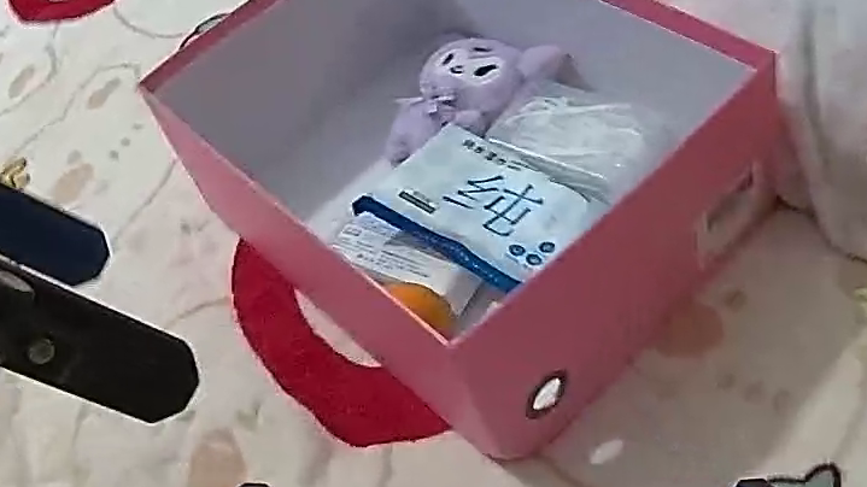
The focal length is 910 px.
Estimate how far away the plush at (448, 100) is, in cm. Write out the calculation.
Physical size ≈ 10.0 cm
Endpoints: (384, 152), (514, 47)
Size in the image = √((514 − 384)² + (152 − 47)²) = 167 px
Distance from the camera = focal length × physical size ÷ size in the image = 910 × 10.0 ÷ 167 = 54.5 cm
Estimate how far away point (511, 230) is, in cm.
45.3
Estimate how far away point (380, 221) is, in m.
0.491
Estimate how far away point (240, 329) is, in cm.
48.9
